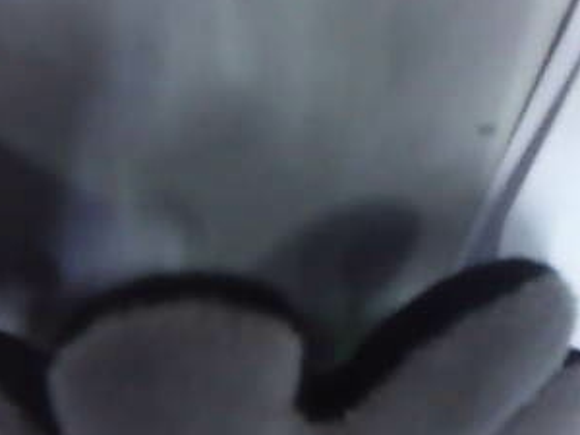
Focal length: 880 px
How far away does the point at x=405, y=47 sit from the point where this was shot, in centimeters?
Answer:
Its depth is about 9.8 centimeters.
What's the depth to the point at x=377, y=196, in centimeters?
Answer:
It's roughly 11.3 centimeters from the lens.
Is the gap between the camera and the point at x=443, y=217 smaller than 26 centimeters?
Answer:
yes
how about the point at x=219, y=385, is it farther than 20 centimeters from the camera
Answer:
no
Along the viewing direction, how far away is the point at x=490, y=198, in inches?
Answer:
Depth: 4.5 inches.
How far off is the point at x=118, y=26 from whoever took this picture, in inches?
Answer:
About 3.7 inches from the camera.
